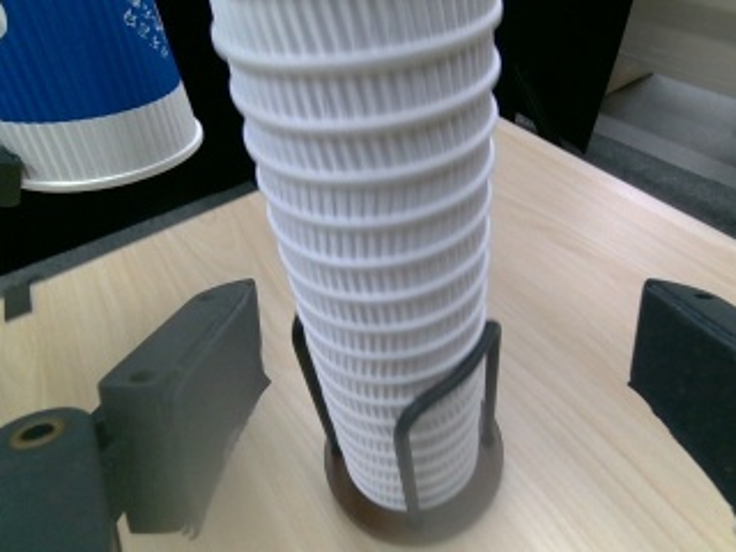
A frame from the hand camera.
Q: Measure how far the blue cup at (x=65, y=79) and the spot at (x=532, y=40) are from each other. Answer in inches. Use a full sentence.
A: The blue cup at (x=65, y=79) and the spot at (x=532, y=40) are 48.2in apart.
Q: Distance of the blue cup at (x=65, y=79) from the lens? Answer in inches. Use a full sentence.
A: The blue cup at (x=65, y=79) sits 6.2in from the camera.
Q: Which is the more distant of the spot at (x=704, y=514) and the spot at (x=350, y=194)? Use a full sentence.
A: For the spot at (x=704, y=514) versus the spot at (x=350, y=194), the deeper object is the spot at (x=704, y=514).
Q: How far away from the viewer does the spot at (x=532, y=40) sit? Answer in inches. Use a full sentence.
A: In camera coordinates, the spot at (x=532, y=40) has a depth of 45.8in.
